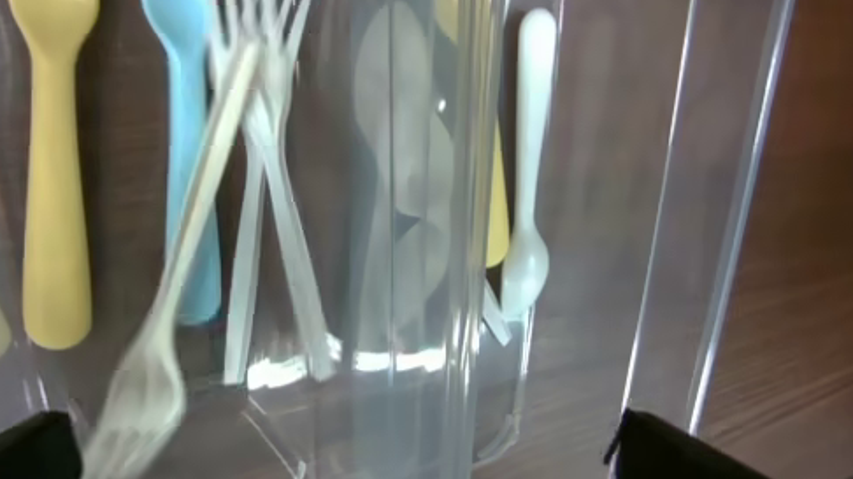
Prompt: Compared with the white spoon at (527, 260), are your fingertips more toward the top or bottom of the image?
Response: Bottom.

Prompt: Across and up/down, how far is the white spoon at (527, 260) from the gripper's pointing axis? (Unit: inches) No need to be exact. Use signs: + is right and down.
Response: (4, 3)

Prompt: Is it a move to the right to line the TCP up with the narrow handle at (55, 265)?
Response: No.

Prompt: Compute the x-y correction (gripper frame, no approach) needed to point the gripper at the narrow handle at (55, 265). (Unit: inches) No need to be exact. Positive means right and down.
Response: (-4, 1)

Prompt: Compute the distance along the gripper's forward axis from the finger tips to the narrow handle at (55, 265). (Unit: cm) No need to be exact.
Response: 10

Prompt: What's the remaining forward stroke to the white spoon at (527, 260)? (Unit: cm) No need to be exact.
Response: 20

